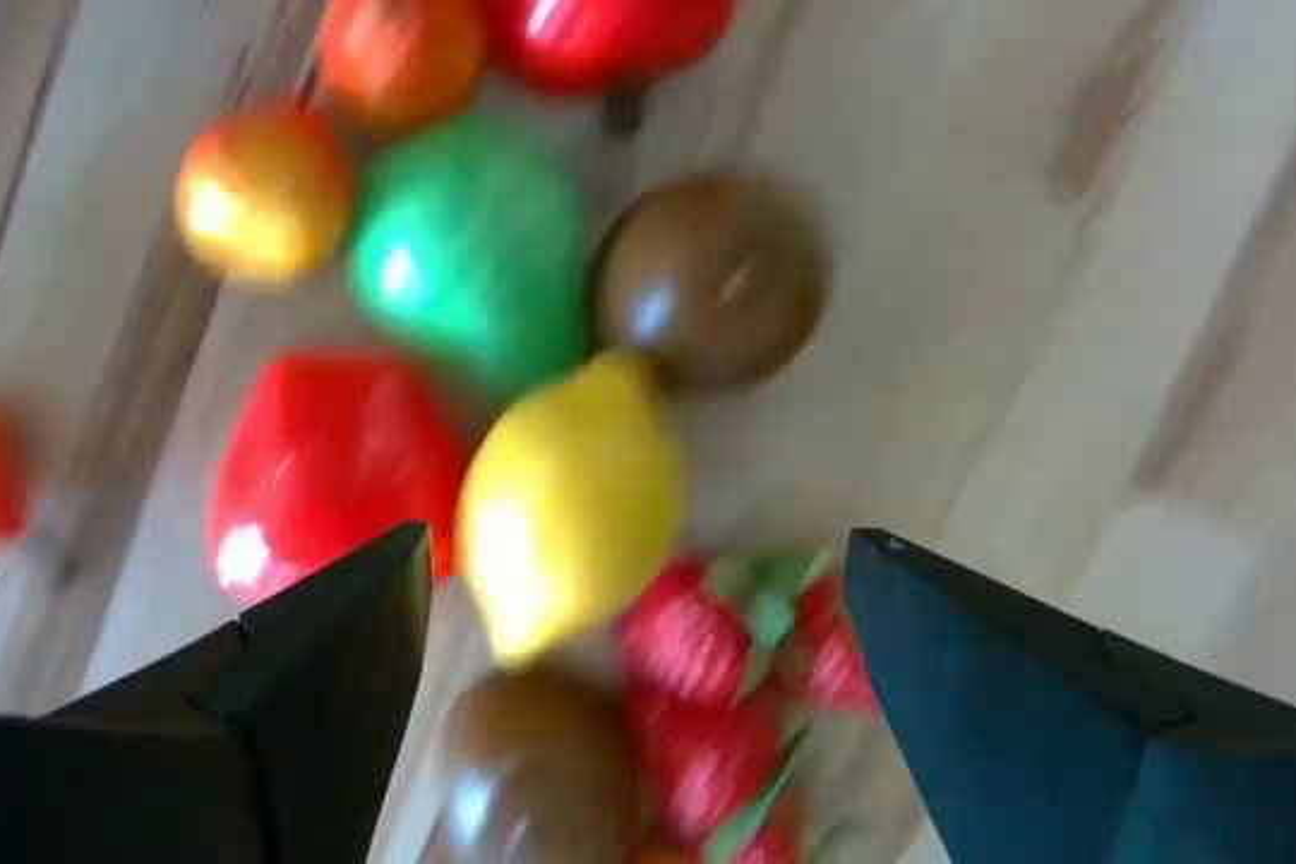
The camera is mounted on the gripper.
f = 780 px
- Scanning this photo from top to bottom, which do you reach first, the yellow pear-shaped fruit at pixel (577, 481) or the red fruit at pixel (582, 46)?
= the red fruit
- Would pushing the brown round fruit at pixel (711, 265) toward the green fruit at pixel (471, 219) send it rightward in this image?
= no
- If a text caption were centered exactly between the green fruit at pixel (471, 219) and the brown round fruit at pixel (711, 265), on which side of the caption would the brown round fruit at pixel (711, 265) be: left or right?
= right
